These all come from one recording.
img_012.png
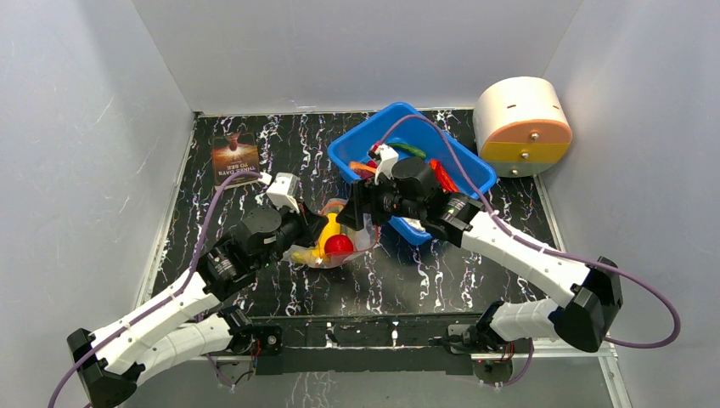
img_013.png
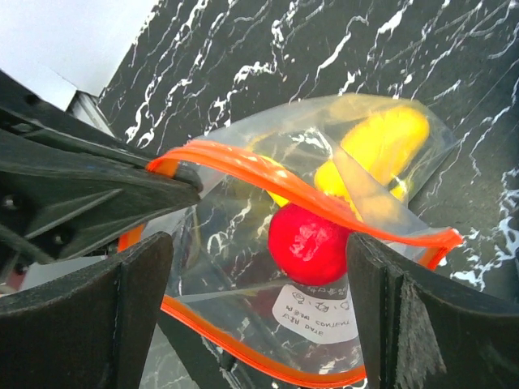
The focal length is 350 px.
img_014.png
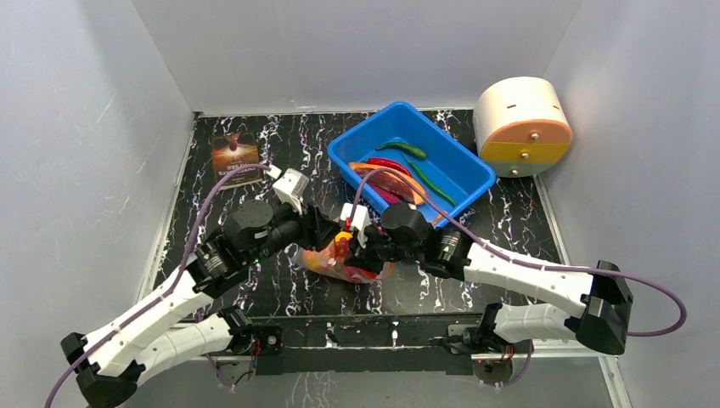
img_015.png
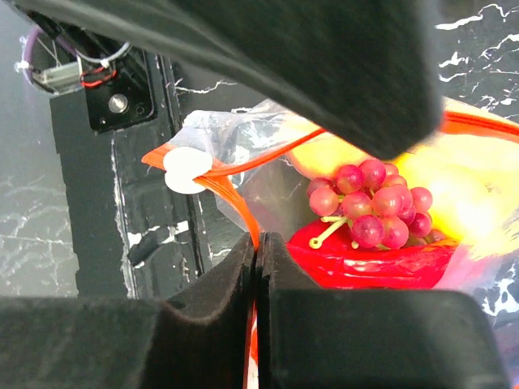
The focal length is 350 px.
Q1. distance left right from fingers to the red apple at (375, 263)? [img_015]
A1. Right by 63 millimeters.

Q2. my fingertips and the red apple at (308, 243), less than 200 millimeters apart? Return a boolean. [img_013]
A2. True

